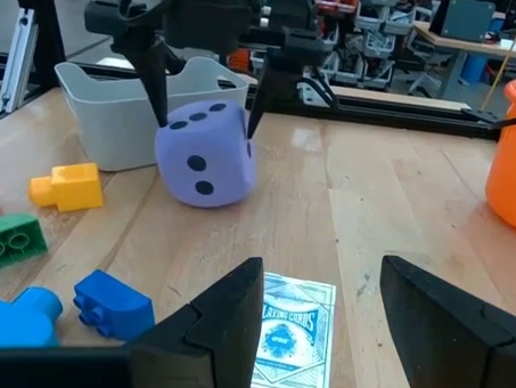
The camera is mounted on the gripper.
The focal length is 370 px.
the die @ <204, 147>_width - 9 centimetres
